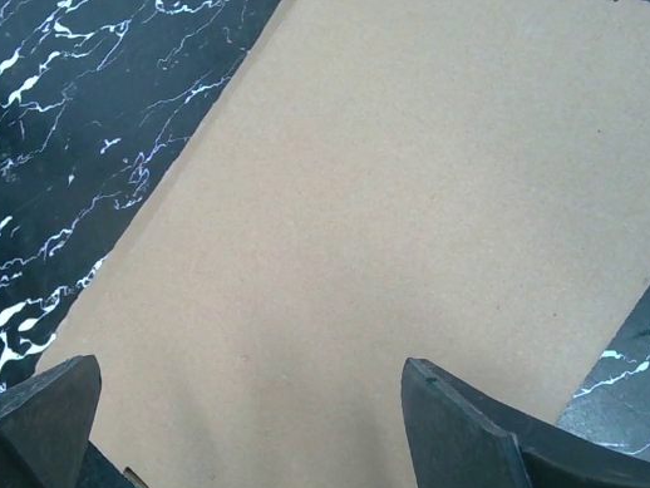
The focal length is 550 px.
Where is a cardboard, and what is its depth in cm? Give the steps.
Location: (438, 186)
Edge pixels: (214, 109), (589, 369)
Size in the image = sqrt((589 - 214)^2 + (369 - 109)^2) = 456 px
Physical size: about 24.3 cm
Distance = focal length * physical size / size in the image = 550 * 24.3 / 456 = 29.3 cm
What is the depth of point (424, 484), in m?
0.127
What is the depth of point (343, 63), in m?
0.303
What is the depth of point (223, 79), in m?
0.332
